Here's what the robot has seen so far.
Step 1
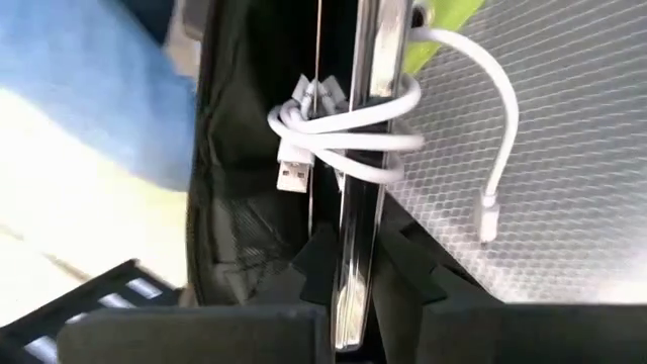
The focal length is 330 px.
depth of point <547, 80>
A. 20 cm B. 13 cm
B.
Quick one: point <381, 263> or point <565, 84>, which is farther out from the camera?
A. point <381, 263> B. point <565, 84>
B.
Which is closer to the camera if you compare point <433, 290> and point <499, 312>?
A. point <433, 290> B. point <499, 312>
B.
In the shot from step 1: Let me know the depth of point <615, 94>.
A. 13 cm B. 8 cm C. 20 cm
A.
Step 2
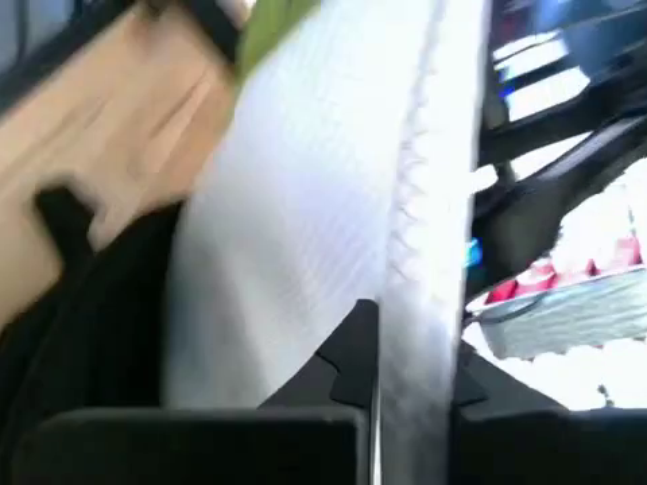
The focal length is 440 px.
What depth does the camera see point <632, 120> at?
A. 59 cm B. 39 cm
B.
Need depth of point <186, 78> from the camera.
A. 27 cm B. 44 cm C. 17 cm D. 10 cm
B.
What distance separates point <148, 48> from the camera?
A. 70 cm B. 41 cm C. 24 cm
B.
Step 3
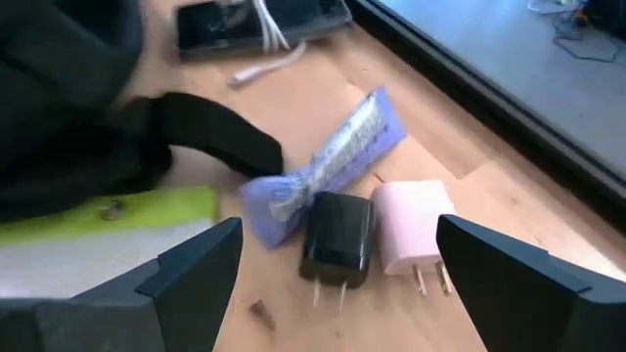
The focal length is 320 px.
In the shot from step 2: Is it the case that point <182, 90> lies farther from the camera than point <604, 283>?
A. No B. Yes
A.
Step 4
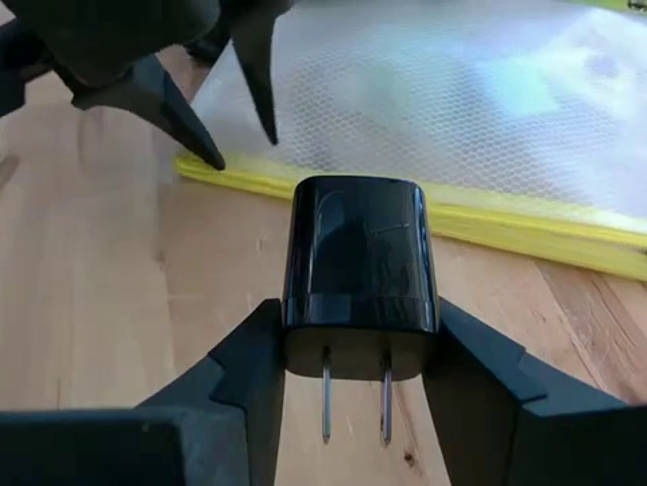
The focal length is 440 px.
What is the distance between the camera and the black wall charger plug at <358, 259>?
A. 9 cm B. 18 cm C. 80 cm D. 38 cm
A.
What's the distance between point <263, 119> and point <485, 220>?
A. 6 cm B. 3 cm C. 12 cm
C.
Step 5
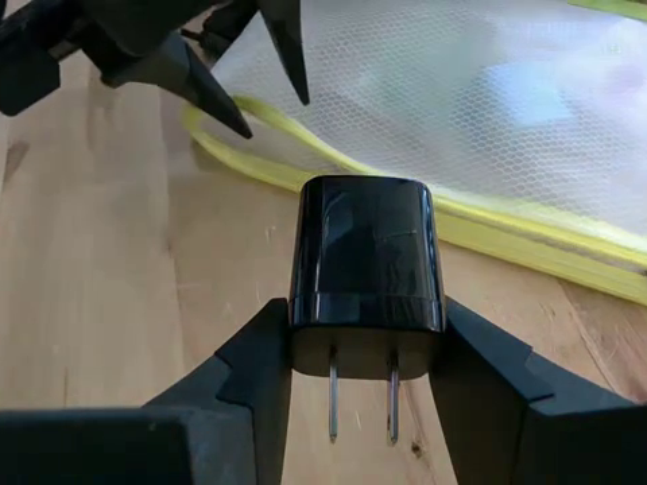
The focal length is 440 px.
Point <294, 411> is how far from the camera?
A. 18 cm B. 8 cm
A.
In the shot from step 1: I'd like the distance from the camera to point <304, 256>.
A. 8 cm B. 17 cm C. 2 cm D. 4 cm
A.
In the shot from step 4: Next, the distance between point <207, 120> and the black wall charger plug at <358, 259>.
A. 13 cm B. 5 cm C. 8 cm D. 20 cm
D.
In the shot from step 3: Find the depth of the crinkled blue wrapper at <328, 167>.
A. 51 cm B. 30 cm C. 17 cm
C.
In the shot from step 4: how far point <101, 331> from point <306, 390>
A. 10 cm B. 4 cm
A.
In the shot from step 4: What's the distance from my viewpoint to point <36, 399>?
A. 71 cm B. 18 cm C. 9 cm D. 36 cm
B.
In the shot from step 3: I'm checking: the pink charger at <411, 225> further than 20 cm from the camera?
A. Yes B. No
B.
